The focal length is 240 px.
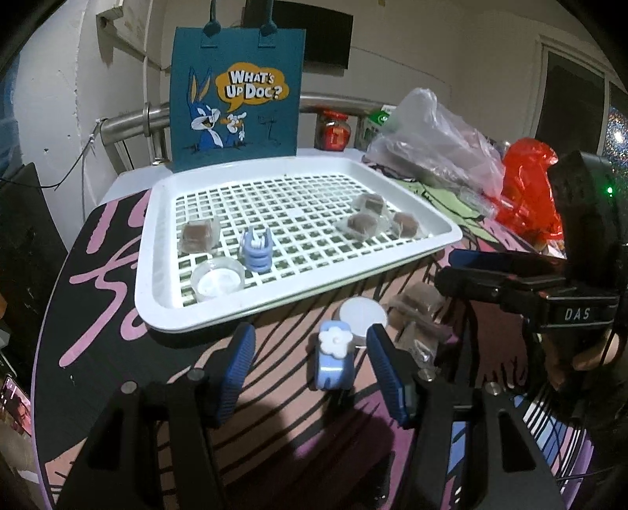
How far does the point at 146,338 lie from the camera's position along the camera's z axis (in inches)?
5.50

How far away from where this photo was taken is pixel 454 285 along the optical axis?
4.95 inches

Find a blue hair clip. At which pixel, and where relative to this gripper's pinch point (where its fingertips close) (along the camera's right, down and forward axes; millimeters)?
(256, 251), offset (-41, -45, 47)

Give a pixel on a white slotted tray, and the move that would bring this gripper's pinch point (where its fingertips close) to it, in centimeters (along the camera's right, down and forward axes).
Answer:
[412,251], offset (8.4, -4.6, 5.7)

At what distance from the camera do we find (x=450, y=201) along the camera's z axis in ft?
1.28

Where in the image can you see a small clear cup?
(217,279)

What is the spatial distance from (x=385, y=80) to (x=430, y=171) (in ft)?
5.80

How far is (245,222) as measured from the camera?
242 mm

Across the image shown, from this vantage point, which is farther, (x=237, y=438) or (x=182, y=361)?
(x=182, y=361)

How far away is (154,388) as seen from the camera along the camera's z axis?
65mm

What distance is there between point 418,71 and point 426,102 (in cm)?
202.8

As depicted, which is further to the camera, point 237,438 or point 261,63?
point 261,63

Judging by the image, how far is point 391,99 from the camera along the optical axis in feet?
5.41

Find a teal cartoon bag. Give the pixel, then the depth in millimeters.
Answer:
[235,102], 366 millimeters

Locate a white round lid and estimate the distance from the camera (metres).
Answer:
(363, 314), 0.168 metres

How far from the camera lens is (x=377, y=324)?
0.12 m

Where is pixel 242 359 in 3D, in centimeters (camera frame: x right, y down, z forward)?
(-3.0, 4.1, 9.7)

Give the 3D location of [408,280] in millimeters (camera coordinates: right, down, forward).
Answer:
(93, 15, 216)

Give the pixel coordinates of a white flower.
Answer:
(336,341)

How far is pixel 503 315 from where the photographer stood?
0.19 metres

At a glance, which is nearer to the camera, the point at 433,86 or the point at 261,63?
the point at 261,63

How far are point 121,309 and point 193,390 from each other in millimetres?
147

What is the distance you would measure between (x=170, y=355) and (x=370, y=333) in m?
0.13
